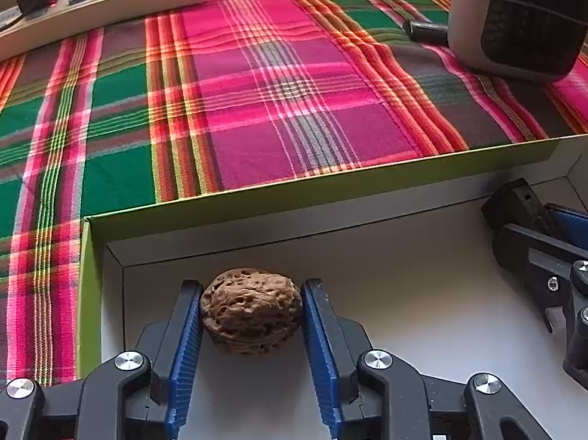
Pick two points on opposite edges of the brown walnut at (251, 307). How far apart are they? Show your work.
Physical size ≈ 2.7 cm
Endpoints: (251, 267), (251, 355)
Size in pixels = 355 − 267 = 88 px
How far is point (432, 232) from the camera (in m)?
0.139
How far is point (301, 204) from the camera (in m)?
0.126
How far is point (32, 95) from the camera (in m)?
0.219
